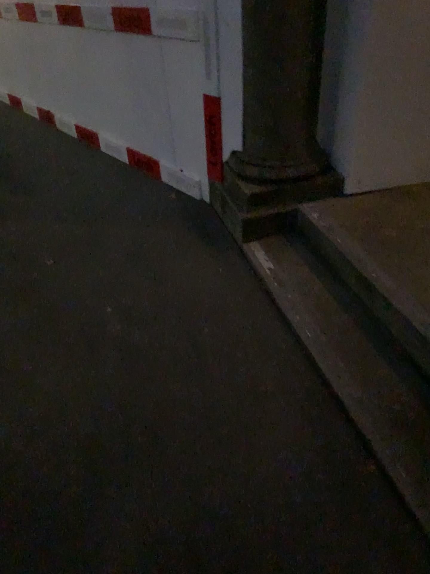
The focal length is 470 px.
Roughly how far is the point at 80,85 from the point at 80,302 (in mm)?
2619

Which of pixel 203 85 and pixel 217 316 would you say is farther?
pixel 203 85

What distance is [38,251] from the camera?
2846 millimetres

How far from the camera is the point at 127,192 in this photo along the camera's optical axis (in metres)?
3.47

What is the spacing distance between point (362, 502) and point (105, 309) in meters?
1.43

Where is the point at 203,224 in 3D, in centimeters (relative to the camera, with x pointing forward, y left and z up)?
(294, 6, 35)

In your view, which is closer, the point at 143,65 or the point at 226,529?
the point at 226,529

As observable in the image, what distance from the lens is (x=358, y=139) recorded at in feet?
8.09

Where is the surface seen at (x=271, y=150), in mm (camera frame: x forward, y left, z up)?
(2549, -306, 701)

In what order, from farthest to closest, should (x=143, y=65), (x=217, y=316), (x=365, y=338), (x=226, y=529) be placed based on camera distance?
1. (x=143, y=65)
2. (x=217, y=316)
3. (x=365, y=338)
4. (x=226, y=529)

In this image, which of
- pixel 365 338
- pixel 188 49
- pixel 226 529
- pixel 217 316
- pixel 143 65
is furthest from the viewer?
pixel 143 65

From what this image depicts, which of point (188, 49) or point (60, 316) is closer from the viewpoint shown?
point (60, 316)

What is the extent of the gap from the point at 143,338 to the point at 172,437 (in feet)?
1.84

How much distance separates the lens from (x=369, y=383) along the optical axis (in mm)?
1750

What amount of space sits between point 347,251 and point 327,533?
1239 millimetres

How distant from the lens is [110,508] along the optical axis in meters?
1.46

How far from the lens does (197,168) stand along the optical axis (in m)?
3.16

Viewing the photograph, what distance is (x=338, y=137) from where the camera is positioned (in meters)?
2.66

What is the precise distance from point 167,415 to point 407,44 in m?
2.07

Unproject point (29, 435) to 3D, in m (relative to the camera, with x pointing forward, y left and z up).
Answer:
(1.72, 0.67, -0.56)

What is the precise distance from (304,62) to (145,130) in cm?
156

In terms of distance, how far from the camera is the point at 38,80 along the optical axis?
4887 mm

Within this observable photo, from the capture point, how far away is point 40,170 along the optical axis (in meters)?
4.01
